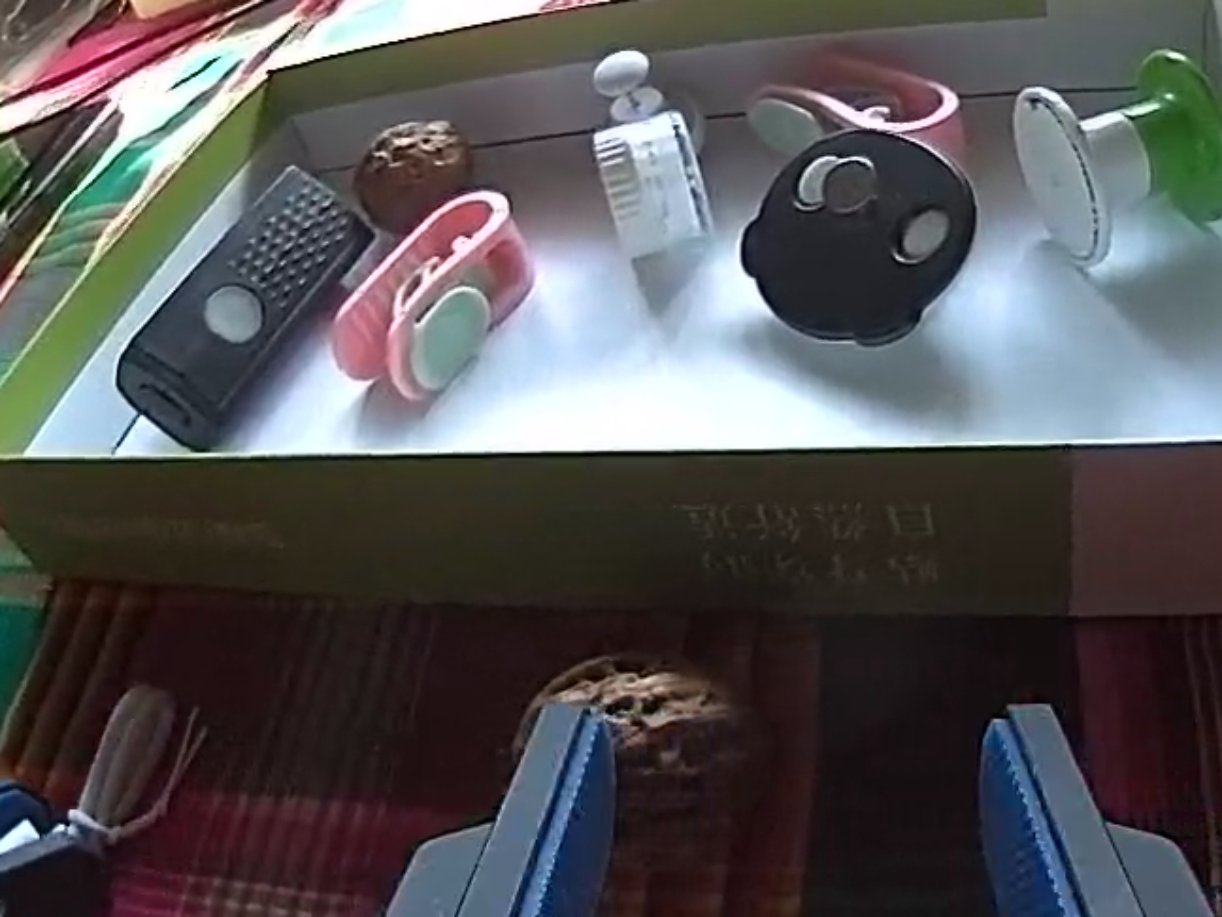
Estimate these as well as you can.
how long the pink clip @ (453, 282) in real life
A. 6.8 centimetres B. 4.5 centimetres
B.
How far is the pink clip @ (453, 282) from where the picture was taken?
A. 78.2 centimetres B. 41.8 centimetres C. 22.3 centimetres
C.
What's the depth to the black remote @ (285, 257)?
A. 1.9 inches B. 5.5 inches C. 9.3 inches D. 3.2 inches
C.
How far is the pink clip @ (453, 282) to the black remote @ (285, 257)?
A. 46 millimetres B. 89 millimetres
A.
